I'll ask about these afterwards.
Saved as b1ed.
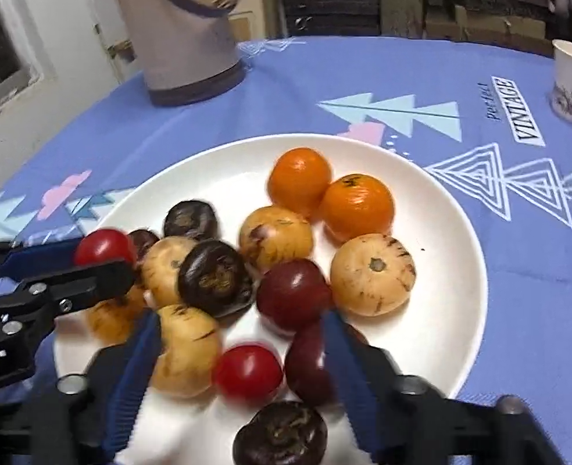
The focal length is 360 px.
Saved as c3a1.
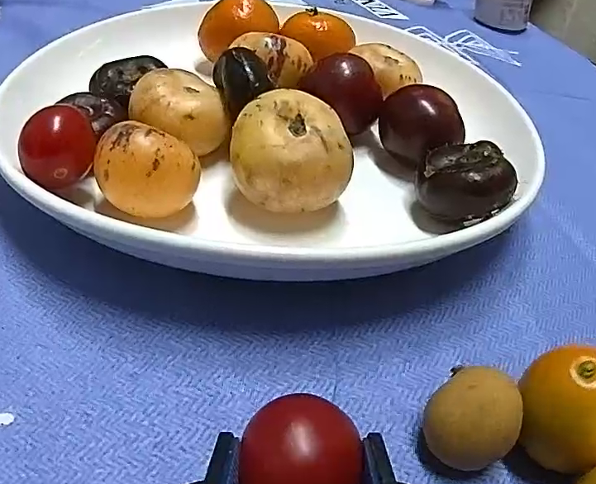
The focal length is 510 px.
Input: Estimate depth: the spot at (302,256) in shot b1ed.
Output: 201 millimeters.
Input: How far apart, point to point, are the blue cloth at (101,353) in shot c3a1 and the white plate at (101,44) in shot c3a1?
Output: 205 millimeters.
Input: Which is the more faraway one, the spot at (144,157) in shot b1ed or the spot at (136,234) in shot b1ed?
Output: The spot at (144,157) in shot b1ed.
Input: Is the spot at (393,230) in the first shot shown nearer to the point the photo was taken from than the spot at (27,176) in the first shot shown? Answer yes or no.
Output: Yes.
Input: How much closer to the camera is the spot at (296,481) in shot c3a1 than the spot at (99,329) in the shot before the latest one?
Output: 76 millimeters.
